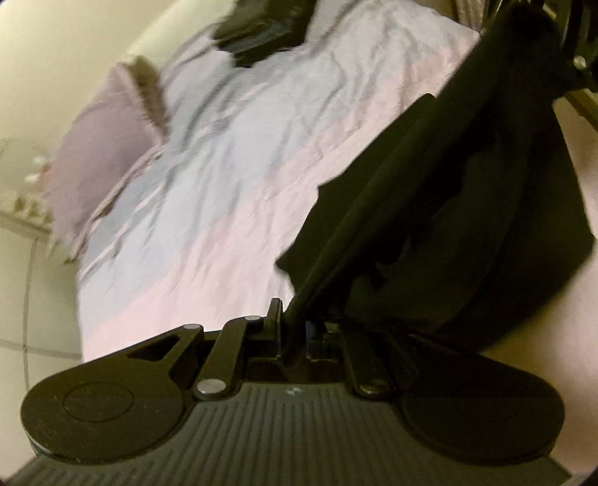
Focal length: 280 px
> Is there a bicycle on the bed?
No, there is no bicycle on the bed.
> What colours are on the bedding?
Pale pink and bluish grey
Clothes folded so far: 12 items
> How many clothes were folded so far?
12 items
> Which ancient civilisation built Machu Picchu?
Machu Picchu was built by the Inca.
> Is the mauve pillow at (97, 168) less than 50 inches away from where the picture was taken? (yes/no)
Yes.
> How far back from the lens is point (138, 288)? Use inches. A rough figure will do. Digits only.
26
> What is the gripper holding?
The gripper is holding a piece of black fabric.
